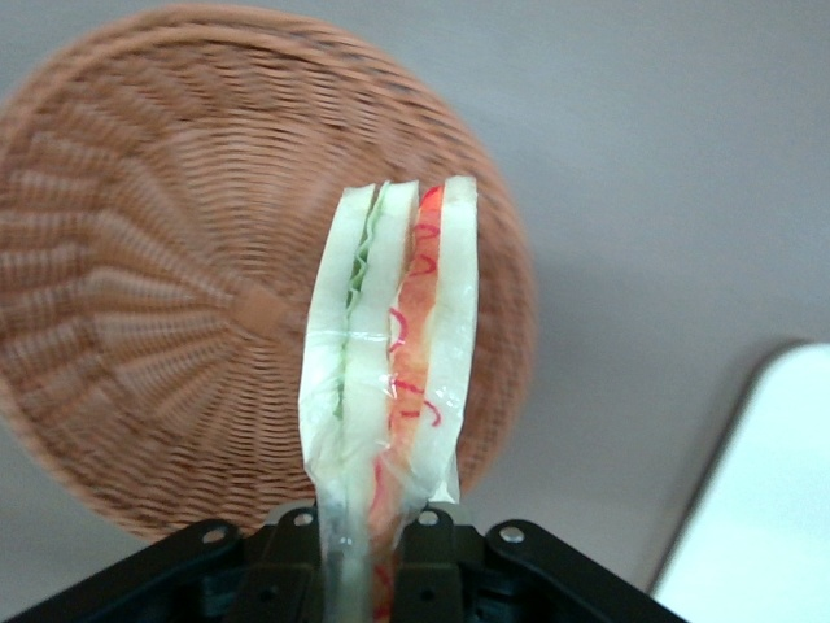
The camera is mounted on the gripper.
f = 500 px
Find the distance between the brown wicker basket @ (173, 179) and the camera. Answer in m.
0.276
